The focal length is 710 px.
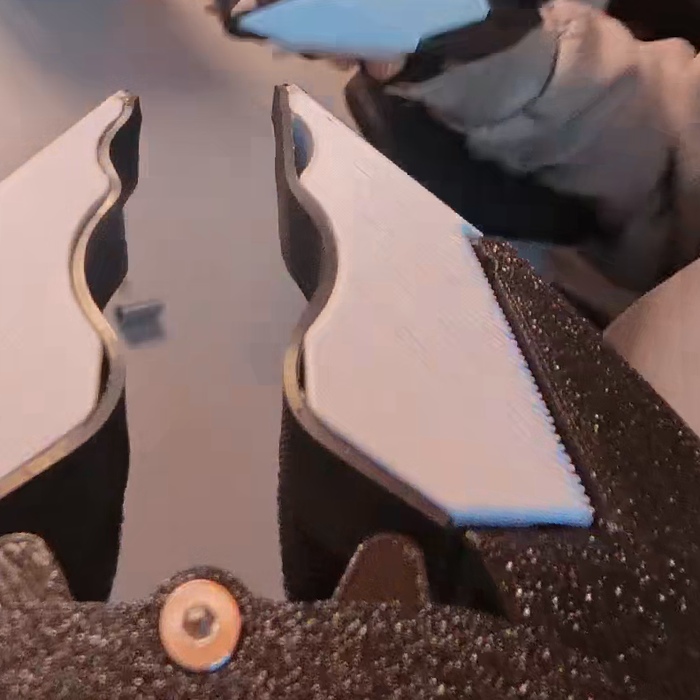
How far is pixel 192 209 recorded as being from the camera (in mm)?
282

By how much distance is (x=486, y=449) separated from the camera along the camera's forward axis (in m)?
0.077

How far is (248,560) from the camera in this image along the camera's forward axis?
0.223 m

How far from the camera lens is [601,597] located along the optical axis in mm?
69

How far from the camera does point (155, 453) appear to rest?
0.719 ft

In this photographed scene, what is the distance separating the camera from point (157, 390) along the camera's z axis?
230 millimetres

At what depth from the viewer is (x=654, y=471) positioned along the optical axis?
79 millimetres
